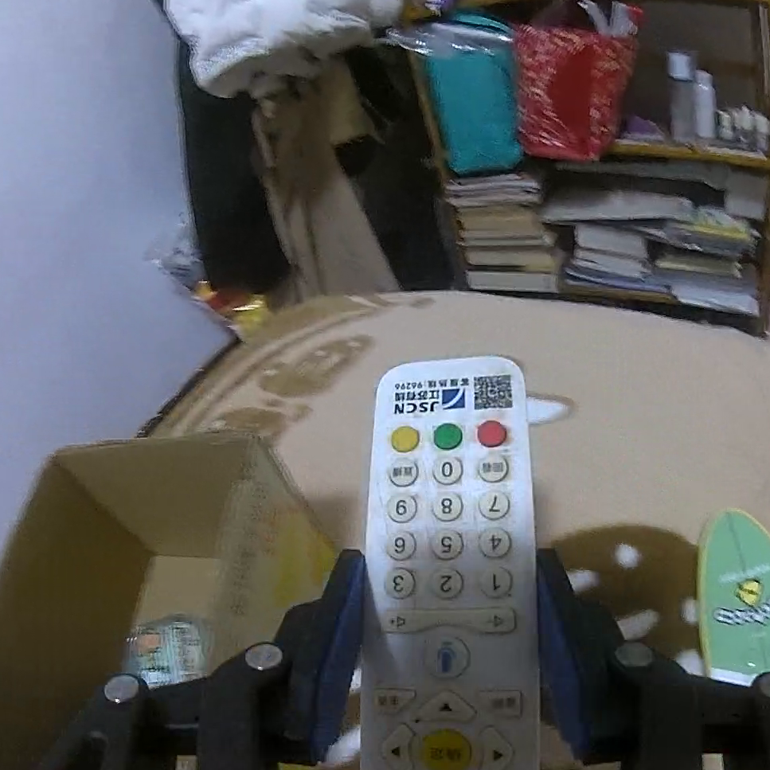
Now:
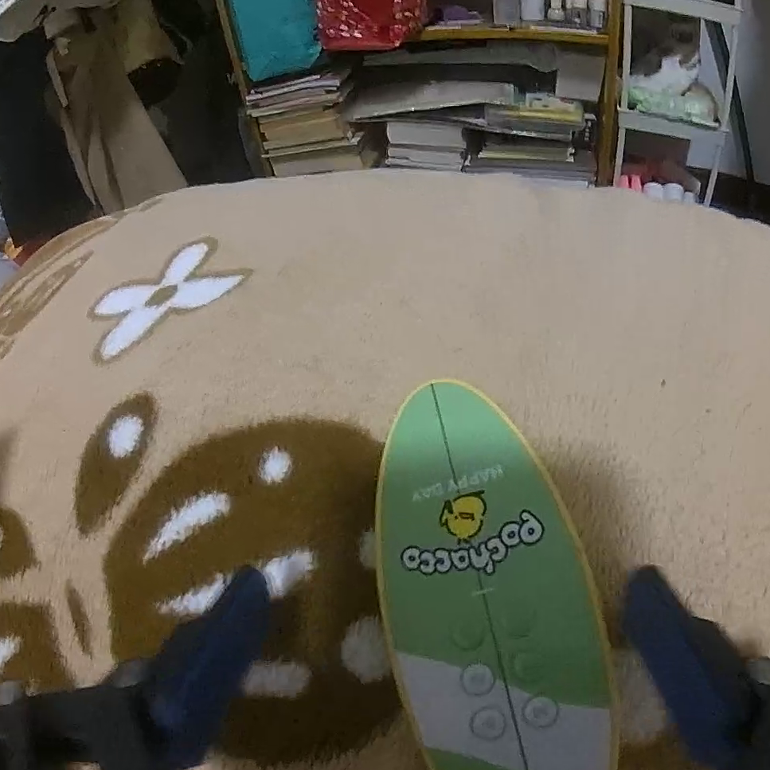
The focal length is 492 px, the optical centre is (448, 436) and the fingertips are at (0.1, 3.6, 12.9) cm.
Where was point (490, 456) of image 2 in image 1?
[763, 558]
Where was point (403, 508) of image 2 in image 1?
[715, 586]
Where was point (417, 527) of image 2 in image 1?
[723, 597]
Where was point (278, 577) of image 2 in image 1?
[632, 626]
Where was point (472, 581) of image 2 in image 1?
[754, 629]
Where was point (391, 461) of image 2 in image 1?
[707, 557]
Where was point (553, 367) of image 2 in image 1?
out of view
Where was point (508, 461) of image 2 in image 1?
out of view
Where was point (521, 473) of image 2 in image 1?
out of view
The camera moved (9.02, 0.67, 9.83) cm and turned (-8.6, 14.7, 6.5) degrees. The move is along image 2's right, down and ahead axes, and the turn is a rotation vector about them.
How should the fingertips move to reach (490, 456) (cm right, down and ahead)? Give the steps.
Match in image 1: (763, 558)
Lens distortion: too large to triangulate
Depth ≈ 14.2 cm
Right of the camera = (x − centre x) × depth ÷ focal length = (490 − 448) × 14.2 ÷ 492 = 1.2 cm
Down from the camera = (y − centre y) × depth ÷ focal length = (456 − 436) × 14.2 ÷ 492 = 0.6 cm
Offset = (right, down, depth) − fingertips = (1.2, 0.6, 14.2) − (0.1, 3.6, 12.9) = (1.1, -3.0, 1.3) cm
Would closing now pinch that exact spot? no
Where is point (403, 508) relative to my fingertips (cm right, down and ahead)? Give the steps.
Match in image 1: (715, 586)
Lens distortion: too large to triangulate
Depth ≈ 13.9 cm
Right of the camera = (x − centre x) × depth ÷ focal length = (403 − 448) × 13.9 ÷ 492 = -1.3 cm
Down from the camera = (y − centre y) × depth ÷ focal length = (508 − 436) × 13.9 ÷ 492 = 2.0 cm
Offset = (right, down, depth) − fingertips = (-1.3, 2.0, 13.9) − (0.1, 3.6, 12.9) = (-1.4, -1.6, 1.0) cm
Would closing now pinch that exact spot? maybe
